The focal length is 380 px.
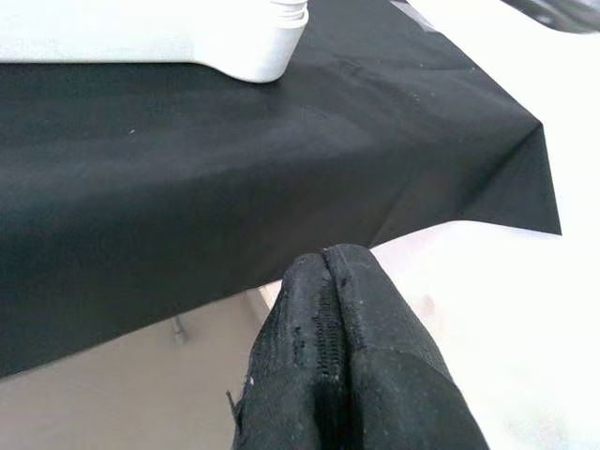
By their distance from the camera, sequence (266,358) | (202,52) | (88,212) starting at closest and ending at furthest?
(266,358)
(88,212)
(202,52)

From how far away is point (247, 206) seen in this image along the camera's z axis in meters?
0.234

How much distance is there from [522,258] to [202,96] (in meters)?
0.373

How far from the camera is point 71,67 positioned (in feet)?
0.716

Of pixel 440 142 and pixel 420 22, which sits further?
pixel 420 22

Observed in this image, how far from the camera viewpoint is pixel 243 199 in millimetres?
229

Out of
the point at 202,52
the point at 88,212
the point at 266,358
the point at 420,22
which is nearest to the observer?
the point at 266,358

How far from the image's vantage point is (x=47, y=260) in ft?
0.616

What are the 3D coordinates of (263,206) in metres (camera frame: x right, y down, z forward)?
(-0.025, -0.012, 0.242)

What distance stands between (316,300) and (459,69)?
39.9 centimetres

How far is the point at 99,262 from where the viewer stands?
0.205 metres

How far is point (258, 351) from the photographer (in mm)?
69

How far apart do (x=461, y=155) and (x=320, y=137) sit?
155 millimetres

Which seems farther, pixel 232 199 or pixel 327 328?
pixel 232 199

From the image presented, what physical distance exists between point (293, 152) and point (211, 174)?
0.056 metres

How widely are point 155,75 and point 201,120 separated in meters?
0.046

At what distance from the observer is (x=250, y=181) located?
0.225m

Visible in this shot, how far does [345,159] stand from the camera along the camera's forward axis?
0.259 m

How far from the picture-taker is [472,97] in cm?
36.7

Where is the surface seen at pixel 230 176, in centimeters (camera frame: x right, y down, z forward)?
(-4.2, -2.8, 21.7)

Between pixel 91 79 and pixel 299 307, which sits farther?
pixel 91 79

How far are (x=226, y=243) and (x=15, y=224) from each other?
4.37 inches

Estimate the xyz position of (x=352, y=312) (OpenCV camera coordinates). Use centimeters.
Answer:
(0.9, 1.5, 6.7)
